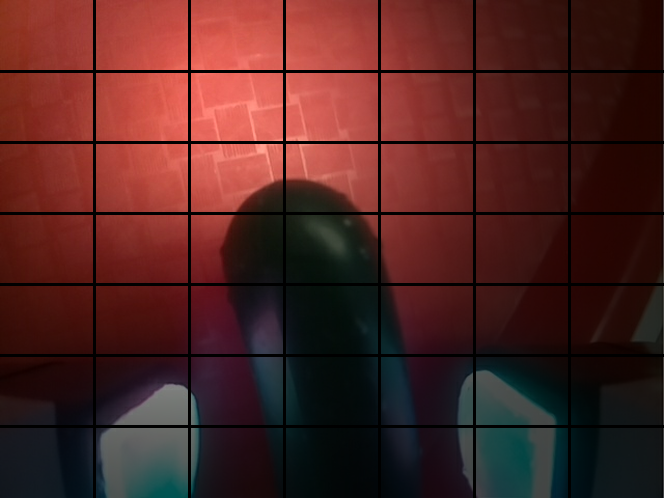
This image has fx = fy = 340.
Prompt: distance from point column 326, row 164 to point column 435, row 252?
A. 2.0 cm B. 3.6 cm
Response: B

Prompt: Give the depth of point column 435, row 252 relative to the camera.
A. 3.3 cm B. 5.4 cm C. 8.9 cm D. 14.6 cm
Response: C

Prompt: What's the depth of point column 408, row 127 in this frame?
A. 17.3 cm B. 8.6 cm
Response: B

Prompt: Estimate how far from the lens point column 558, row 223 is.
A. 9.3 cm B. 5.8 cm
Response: A

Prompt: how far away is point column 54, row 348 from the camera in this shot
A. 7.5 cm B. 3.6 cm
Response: A

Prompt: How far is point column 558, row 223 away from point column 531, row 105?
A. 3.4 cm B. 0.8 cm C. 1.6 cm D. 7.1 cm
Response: A

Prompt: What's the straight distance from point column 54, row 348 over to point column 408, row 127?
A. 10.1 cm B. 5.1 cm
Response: A

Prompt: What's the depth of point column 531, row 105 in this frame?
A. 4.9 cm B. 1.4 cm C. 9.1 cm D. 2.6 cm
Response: C

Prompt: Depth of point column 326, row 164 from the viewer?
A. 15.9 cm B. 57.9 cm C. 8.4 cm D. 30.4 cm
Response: C

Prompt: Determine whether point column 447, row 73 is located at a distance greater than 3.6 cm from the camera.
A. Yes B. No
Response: A

